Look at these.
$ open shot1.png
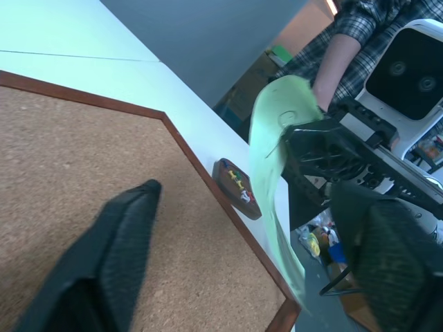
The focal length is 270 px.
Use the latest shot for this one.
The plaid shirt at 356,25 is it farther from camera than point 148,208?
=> yes
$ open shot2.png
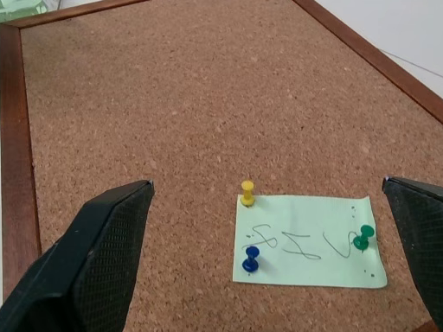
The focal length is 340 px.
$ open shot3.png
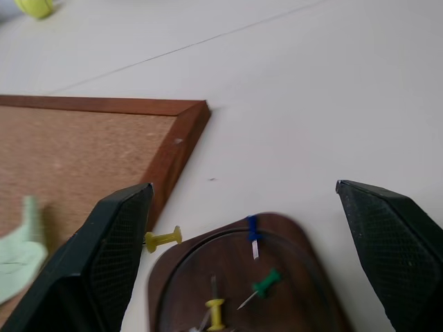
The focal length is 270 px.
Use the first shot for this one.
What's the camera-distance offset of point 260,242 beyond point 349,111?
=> 16.6 centimeters
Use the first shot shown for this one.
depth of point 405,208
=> 7.4 centimeters
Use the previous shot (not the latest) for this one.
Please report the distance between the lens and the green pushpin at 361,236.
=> 17.0 centimeters
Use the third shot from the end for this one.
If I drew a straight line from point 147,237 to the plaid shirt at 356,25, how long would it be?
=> 84.7 centimeters
